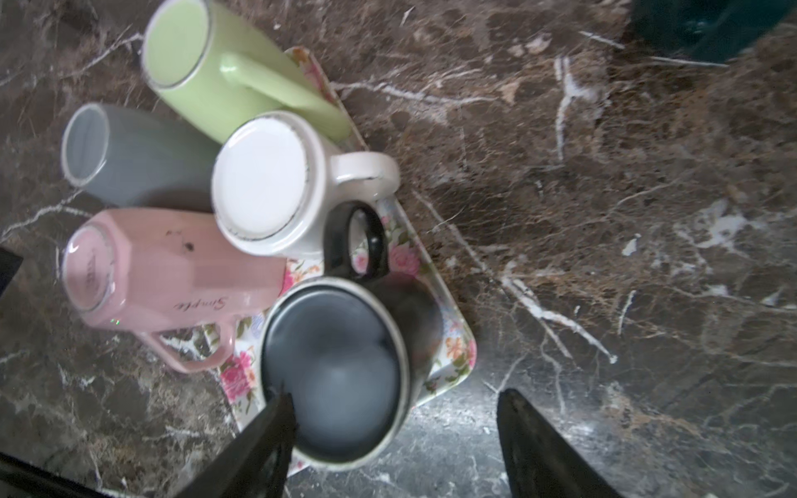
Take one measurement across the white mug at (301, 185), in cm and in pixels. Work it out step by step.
Actual size ≈ 7.1 cm
Edge pixels: (270, 255), (323, 137)
Size in the image = √((323 - 270)² + (255 - 137)²) = 129 px
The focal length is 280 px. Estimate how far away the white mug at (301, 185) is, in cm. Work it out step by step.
Depth = focal length × actual size / size in the image = 280 × 7.1 / 129 = 15.4 cm
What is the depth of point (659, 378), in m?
0.168
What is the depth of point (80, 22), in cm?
38.4
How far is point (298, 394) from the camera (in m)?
0.131
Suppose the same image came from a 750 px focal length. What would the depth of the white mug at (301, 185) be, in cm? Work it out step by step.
Depth = focal length × actual size / size in the image = 750 × 7.1 / 129 = 41.3 cm
